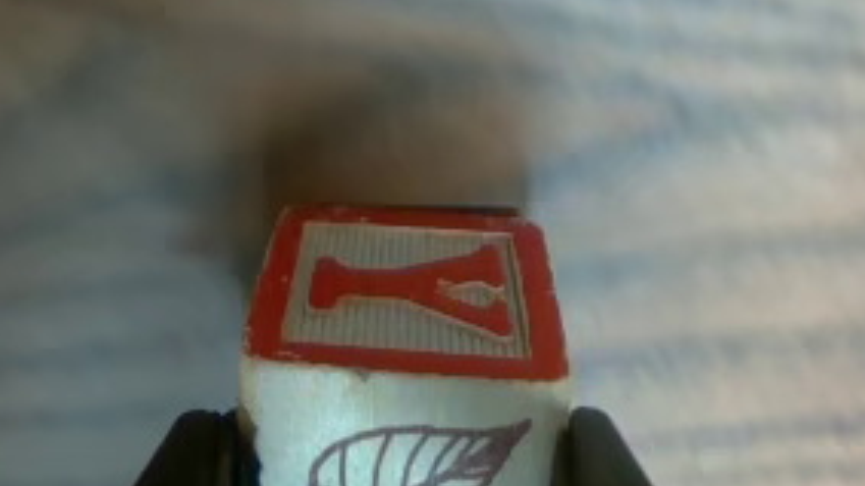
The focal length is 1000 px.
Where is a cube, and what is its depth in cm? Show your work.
Pixel: (404, 371)
Edges: (243, 410), (564, 423)
Apparent size = √((564 - 243)² + (423 - 410)²) = 321 px
Real size ≈ 2.8 cm
Depth = focal length × real size / apparent size = 1000 × 2.8 / 321 = 8.7 cm
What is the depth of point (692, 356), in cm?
12.4
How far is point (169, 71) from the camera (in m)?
0.107
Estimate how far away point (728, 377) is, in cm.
12.6
